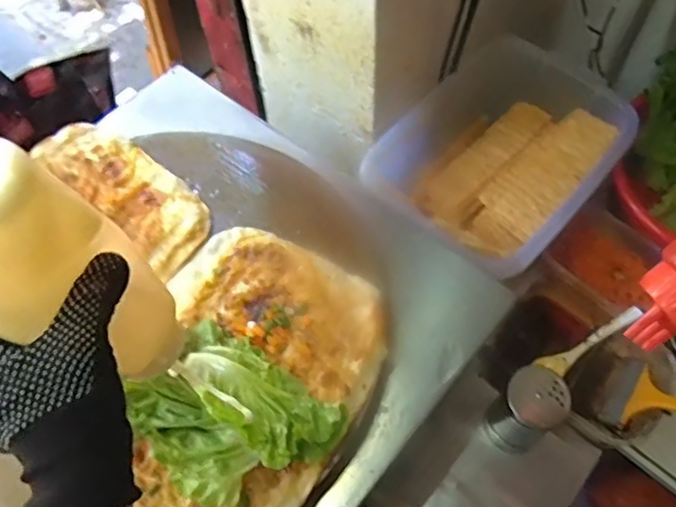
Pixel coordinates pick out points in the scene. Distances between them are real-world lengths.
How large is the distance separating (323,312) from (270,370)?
0.235 ft

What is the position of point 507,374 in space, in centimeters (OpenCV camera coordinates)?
(20.1, 14.3, 66.2)

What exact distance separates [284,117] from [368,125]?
18.6cm

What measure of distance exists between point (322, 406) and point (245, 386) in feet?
0.20

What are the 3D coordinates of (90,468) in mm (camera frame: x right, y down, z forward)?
(-118, 103, 286)

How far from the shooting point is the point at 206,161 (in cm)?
60.1

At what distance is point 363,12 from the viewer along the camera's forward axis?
0.58 meters

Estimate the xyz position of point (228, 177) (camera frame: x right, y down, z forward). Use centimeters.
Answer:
(-10.9, -7.6, 60.2)

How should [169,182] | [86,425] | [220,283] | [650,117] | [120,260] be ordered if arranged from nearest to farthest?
[86,425] < [120,260] < [220,283] < [169,182] < [650,117]

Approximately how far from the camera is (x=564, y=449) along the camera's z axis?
2.073 ft

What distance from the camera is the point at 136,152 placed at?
58.5 centimetres

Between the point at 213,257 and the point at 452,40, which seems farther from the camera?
the point at 452,40

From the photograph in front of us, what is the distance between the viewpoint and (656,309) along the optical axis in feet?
1.05

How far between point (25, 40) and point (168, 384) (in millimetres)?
2445

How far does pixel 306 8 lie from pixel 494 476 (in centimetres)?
55.7

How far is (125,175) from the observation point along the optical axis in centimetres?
56.9

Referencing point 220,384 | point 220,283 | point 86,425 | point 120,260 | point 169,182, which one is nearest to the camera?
point 86,425

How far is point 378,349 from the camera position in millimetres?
472

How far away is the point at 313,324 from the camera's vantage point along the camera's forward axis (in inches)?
19.33

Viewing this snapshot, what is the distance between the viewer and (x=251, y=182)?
23.55 inches

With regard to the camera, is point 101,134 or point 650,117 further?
point 650,117

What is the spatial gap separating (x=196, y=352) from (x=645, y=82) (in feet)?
2.53
